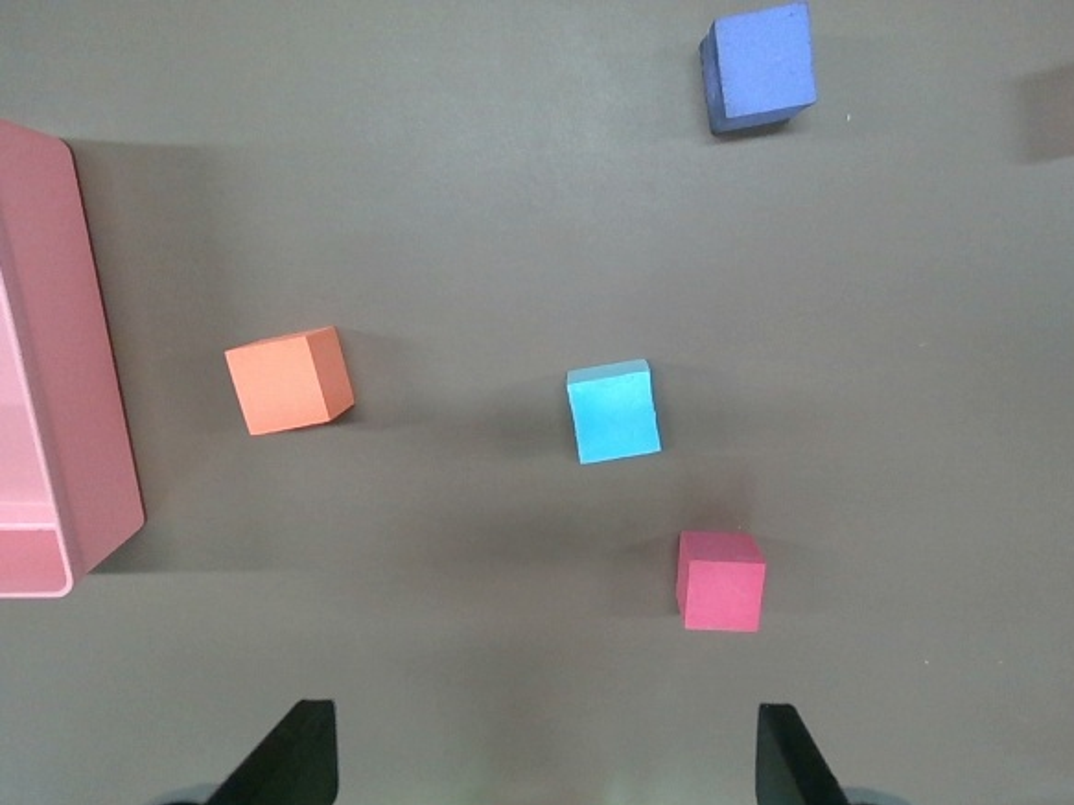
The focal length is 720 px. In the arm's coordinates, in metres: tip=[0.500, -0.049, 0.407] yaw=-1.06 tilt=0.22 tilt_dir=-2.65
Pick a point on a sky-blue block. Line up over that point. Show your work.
Sky-blue block: pixel (612, 400)
Where the gripper would land: (581, 387)
Gap right in the picture ≈ 0.021 m
Gap up in the picture ≈ -0.009 m
Picture right, in the arm's axes = (cos(yaw), sin(yaw)) = (cos(-1.06), sin(-1.06)) = (0.489, -0.872)
Picture up, in the arm's axes = (-sin(yaw), cos(yaw)) = (0.872, 0.489)
Move = gap right × picture right + gap up × picture up = 0.021 × (0.489, -0.872) + (-0.009) × (0.872, 0.489) = (0.002, -0.023) m
New position = tip + move = (0.500, -0.049) + (0.002, -0.023) = (0.502, -0.072) m
Distance to move = √(0.002² + (-0.023)²) = 0.023 m
Already lined up (within 0.02 m)? 0.023 ≥ 0.02, so no
